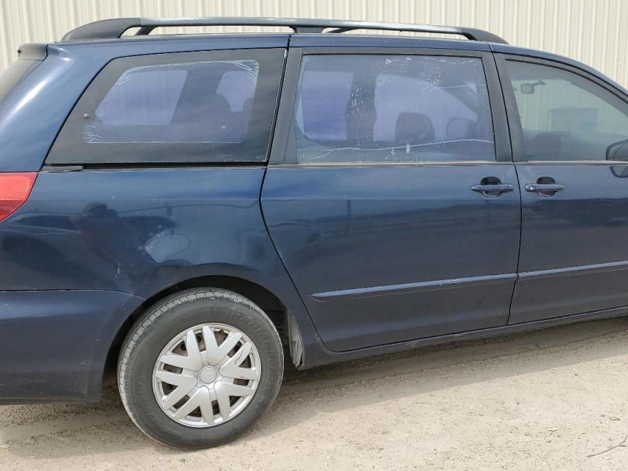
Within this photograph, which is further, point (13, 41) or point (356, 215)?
point (13, 41)

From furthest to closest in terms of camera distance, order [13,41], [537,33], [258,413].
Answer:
1. [537,33]
2. [13,41]
3. [258,413]

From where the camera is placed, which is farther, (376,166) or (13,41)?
(13,41)

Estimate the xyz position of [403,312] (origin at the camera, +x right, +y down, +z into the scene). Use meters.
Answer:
(0.41, 0.35, 3.31)

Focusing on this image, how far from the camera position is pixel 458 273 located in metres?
3.34

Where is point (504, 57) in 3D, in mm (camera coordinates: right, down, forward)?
(931, -868, 3537)

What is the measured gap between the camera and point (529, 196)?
3408 mm

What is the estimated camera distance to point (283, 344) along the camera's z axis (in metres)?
3.65

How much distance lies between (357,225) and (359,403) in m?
0.91

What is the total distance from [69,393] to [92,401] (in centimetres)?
10

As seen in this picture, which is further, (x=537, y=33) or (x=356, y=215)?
(x=537, y=33)

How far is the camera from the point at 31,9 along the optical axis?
883 cm

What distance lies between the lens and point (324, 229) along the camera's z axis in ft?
10.1

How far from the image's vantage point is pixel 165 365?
293 cm

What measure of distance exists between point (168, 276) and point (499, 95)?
1770mm

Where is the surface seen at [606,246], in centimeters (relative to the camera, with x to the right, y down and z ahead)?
(148, 6, 362)

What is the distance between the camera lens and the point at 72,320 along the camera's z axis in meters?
2.82

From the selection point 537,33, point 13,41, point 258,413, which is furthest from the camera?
point 537,33

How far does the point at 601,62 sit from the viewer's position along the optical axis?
12.2 metres

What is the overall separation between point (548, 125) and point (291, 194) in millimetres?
1442

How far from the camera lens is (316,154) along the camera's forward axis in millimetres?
3142

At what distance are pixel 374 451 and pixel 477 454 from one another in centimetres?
42

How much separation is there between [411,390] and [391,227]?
90 centimetres
